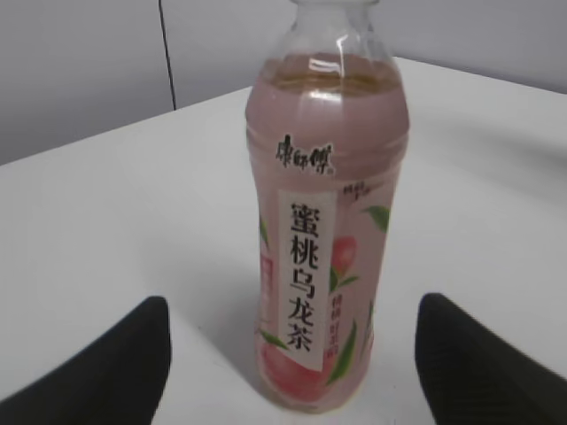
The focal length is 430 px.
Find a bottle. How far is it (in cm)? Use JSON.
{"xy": [328, 119], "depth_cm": 14.2}
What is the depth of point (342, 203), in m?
0.155
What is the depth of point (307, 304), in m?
0.187
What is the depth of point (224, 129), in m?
0.543
